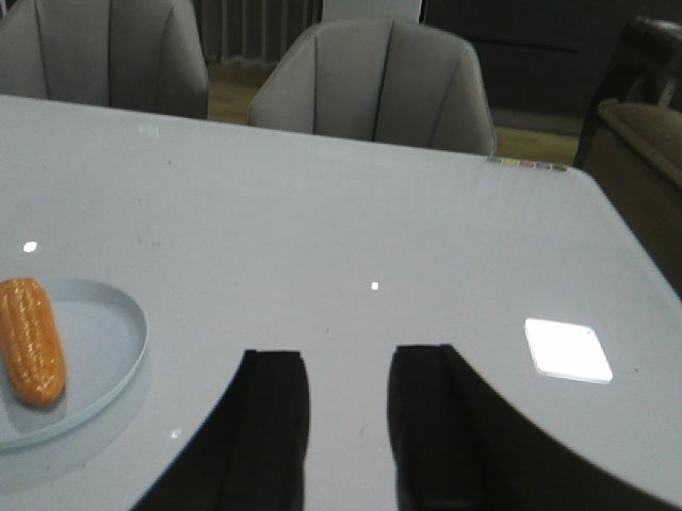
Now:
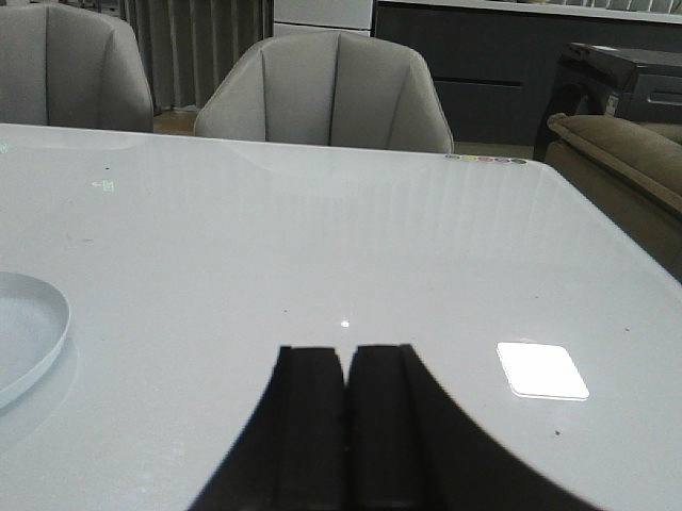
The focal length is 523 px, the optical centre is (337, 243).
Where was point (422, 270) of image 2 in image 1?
[453, 291]
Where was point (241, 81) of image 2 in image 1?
[293, 68]
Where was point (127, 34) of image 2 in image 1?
[186, 9]
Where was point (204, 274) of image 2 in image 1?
[257, 284]
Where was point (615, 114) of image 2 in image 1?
[669, 104]
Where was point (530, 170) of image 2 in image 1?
[567, 178]
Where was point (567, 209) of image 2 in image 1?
[601, 228]
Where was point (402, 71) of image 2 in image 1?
[452, 65]
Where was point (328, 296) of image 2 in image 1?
[366, 314]
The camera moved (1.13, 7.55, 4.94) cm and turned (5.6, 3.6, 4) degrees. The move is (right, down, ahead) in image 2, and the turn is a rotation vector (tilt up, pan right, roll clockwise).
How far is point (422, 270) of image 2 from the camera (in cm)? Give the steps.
Match in image 1: (453, 291)
Lens distortion: small
Without the rotation = (453, 291) rotated by (-5.6, -3.6, -4) degrees = (425, 335)
Parallax in y = 335 − 270 = 65 px
Pixels from centre = 335 − 243 = 92 px
Depth = (focal length × move down − pixels from centre × move ahead) / parallax = (523 × 7.55 − 92 × 4.94) / 65 = (3948.65 − 454.48) / 65 = 3494.17 / 65 = 53.8 cm
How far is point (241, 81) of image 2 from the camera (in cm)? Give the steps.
Match in image 1: (293, 68)
Lens distortion: small
Without the rotation = (293, 68) rotated by (-5.6, -3.6, -4) degrees = (251, 127)
Parallax in y = 127 − 81 = 46 px
Pixels from centre = 127 − 243 = -116 px
Depth = (focal length × move down − pixels from centre × move ahead) / parallax = (523 × 7.55 − (-116) × 4.94) / 46 = (3948.65 − (-573.04)) / 46 = 4521.69 / 46 = 98.3 cm
